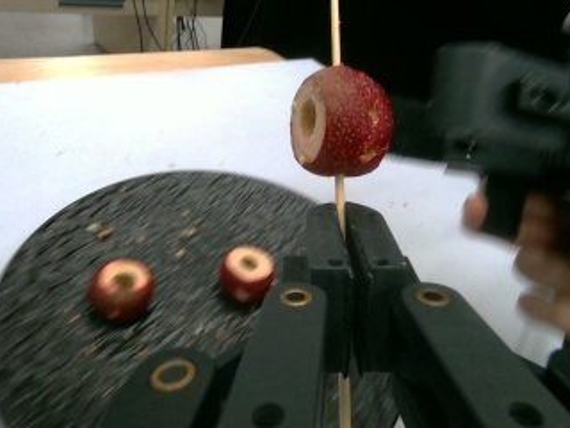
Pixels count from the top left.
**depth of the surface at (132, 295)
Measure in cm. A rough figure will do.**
~19cm

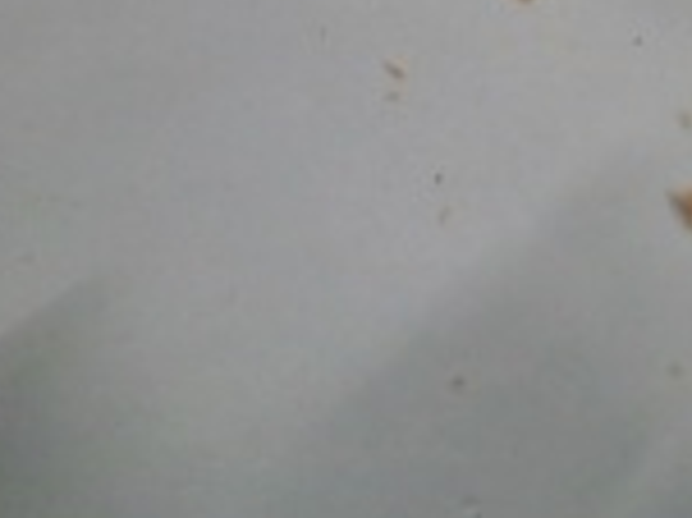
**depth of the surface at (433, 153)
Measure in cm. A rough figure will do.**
~13cm

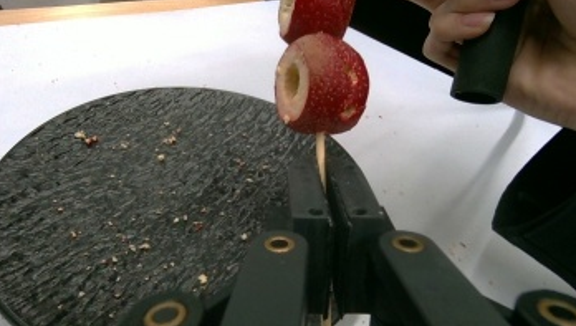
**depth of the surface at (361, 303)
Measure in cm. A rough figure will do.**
~8cm

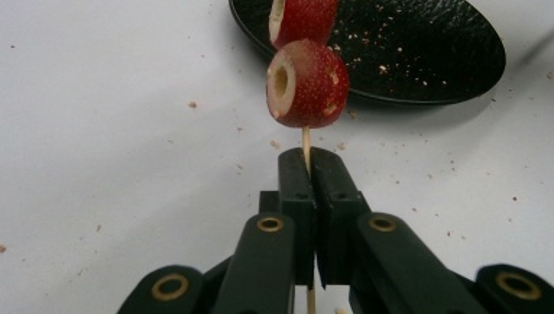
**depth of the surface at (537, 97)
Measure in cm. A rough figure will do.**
~24cm

